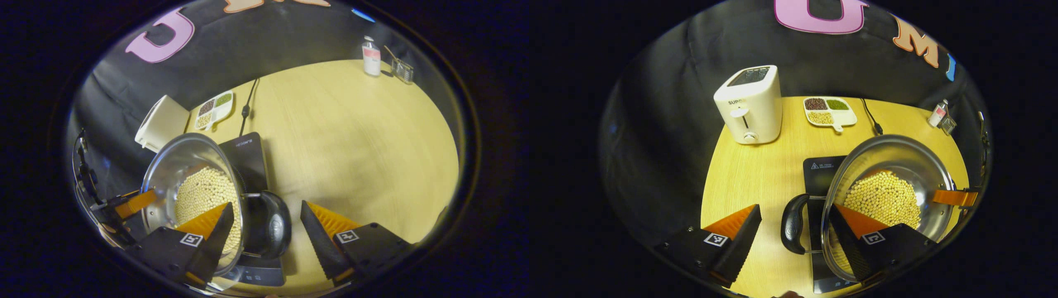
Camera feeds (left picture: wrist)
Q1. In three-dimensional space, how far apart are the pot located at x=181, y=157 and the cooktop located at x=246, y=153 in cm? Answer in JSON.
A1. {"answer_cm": 14.4}

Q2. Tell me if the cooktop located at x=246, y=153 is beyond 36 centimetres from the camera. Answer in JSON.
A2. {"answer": false}

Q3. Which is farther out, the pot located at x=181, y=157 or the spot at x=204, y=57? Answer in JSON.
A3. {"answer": "spot at x=204, y=57"}

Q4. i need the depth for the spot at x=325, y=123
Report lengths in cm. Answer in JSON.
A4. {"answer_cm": 25.9}

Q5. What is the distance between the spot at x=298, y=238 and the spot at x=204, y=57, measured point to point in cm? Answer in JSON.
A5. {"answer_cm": 57.5}

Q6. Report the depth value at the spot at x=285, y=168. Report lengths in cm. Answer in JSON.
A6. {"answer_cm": 25.1}

